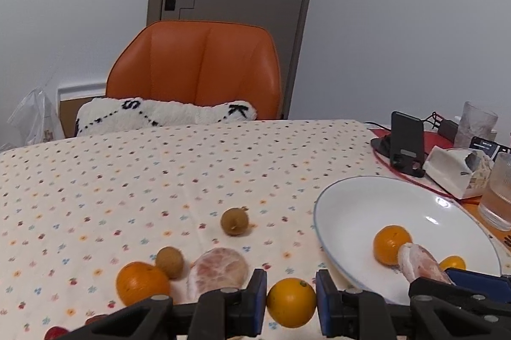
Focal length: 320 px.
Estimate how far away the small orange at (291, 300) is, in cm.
14.4
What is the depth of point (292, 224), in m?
0.343
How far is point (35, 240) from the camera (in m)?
0.244
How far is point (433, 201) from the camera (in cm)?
37.0
